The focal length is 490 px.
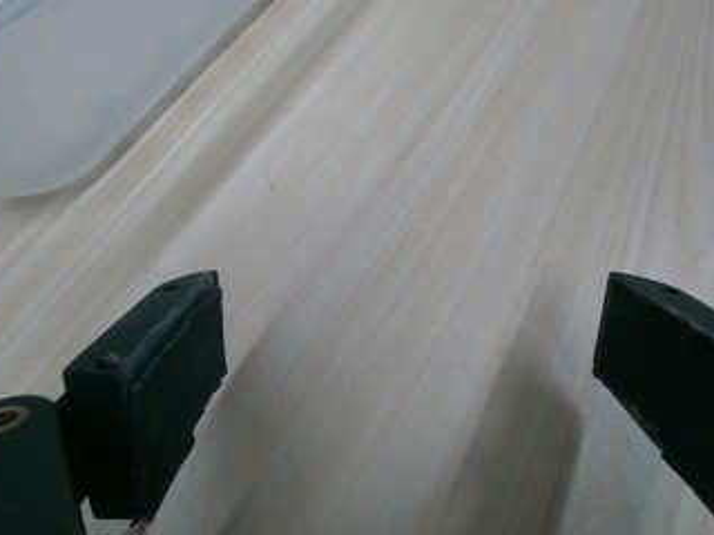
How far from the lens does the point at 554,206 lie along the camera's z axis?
133mm

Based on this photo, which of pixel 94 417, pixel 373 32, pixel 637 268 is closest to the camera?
pixel 94 417

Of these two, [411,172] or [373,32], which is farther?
[373,32]

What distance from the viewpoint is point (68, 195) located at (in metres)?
0.13

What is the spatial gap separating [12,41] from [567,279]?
0.427 feet

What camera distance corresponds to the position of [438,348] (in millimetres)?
114

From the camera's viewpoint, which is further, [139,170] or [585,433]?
[139,170]

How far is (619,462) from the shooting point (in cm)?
10.3

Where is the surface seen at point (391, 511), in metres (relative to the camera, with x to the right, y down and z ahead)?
(0.007, 0.050, 0.098)

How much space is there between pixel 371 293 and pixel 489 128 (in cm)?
6.6

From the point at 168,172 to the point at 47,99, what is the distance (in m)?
0.04

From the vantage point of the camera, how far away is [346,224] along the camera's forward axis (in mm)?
129

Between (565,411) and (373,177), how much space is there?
0.254ft

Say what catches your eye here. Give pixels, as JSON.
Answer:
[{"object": "clear tub", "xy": [18, 90]}]

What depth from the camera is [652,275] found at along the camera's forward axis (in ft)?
0.41

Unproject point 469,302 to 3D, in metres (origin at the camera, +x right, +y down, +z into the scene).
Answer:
(0.028, 0.009, 0.120)

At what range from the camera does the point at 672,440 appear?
0.247 feet

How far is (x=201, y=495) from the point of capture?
100 millimetres
